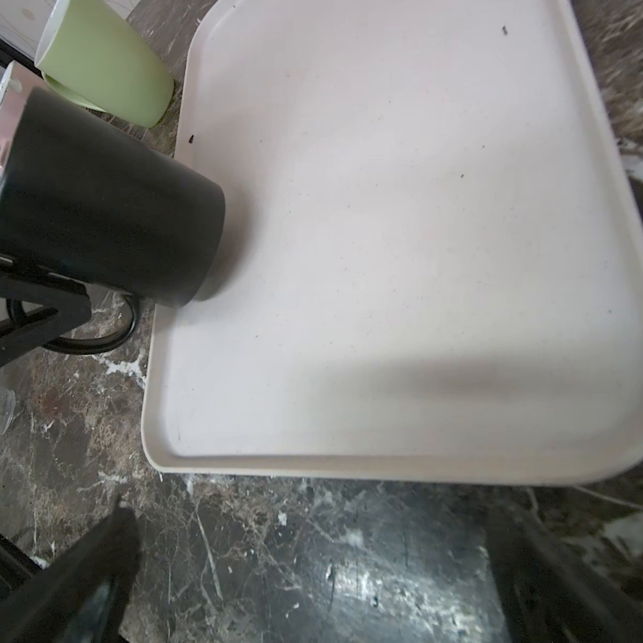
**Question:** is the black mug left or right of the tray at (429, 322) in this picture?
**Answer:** Left

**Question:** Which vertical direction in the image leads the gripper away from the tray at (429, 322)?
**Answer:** Down

